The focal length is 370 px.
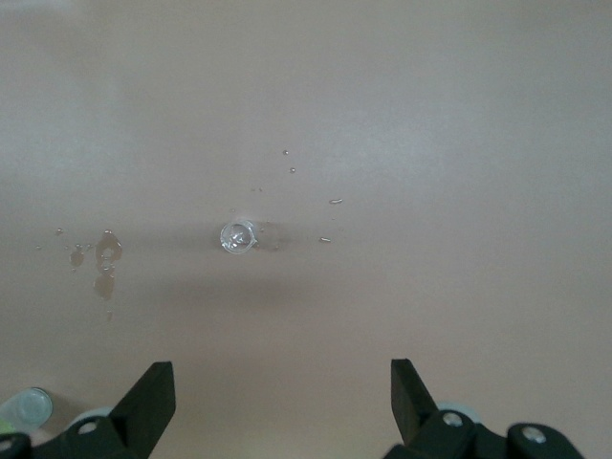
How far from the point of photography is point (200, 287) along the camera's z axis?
2.109ft

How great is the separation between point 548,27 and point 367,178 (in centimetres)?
36.4

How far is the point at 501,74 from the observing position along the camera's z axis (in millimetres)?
584

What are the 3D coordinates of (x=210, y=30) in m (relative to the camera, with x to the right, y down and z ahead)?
(-0.156, -0.322, 0.589)

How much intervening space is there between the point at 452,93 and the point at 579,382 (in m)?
0.55

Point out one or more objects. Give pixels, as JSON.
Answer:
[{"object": "small clear glass", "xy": [236, 237]}]

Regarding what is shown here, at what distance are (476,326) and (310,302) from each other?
0.29 metres

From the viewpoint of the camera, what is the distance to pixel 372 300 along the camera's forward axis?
25.08 inches

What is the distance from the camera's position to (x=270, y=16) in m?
0.58

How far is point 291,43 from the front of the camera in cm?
58.9

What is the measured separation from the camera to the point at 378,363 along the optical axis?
2.137 feet

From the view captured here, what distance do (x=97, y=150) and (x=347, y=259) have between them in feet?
1.51

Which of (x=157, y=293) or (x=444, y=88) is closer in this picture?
(x=444, y=88)

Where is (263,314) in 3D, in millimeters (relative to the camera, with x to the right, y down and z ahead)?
(-78, 145, 646)

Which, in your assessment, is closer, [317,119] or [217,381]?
[317,119]

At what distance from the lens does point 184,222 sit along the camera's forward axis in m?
0.63

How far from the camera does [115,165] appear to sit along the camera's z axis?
0.62 metres

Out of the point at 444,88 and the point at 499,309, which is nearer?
the point at 444,88
